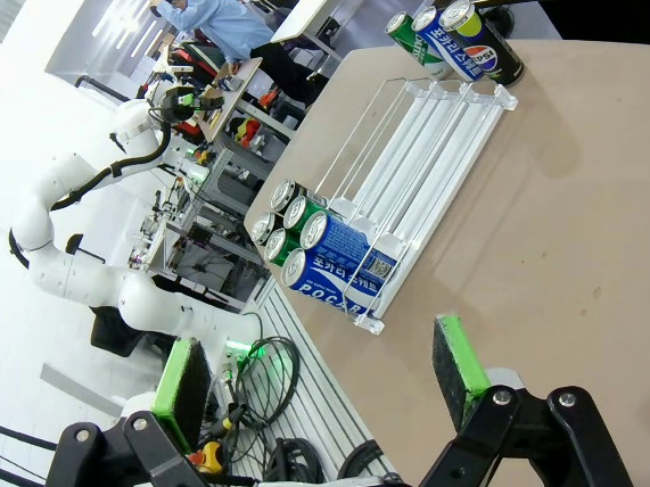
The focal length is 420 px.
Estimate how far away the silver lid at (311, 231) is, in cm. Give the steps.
Actual size: about 5.1 cm
Endpoints: (304, 248), (322, 211)
Apparent size = sqrt((322 - 304)^2 + (248 - 211)^2) = 41 px
Distance = focal length * actual size / apparent size = 420 * 5.1 / 41 = 52.2 cm
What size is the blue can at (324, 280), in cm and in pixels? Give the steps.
Actual size: about 12.4 cm
Endpoints: (285, 264), (371, 300)
Apparent size = sqrt((371 - 285)^2 + (300 - 264)^2) = 93 px
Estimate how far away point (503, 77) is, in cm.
54.5
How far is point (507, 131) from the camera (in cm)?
53.0
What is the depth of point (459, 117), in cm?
61.4
